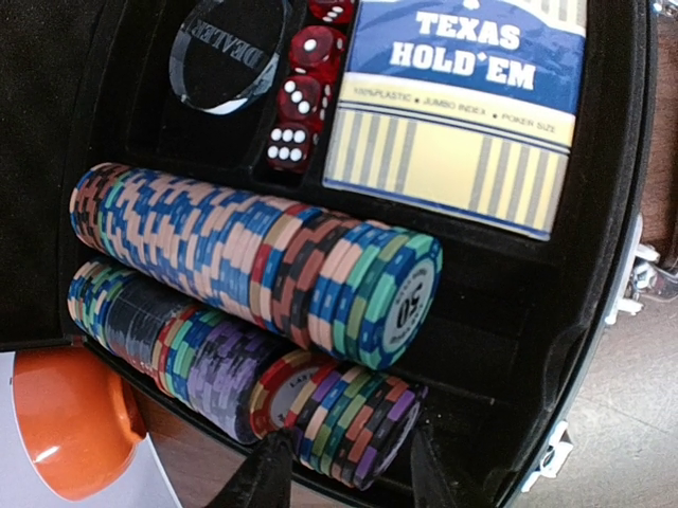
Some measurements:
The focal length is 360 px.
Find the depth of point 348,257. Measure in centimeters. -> Around 8.4cm
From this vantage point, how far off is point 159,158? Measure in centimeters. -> Around 12.7cm
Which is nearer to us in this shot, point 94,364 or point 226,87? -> Point 226,87
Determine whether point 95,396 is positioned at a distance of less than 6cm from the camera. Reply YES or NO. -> NO
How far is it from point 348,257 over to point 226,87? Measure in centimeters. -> Around 9.2cm
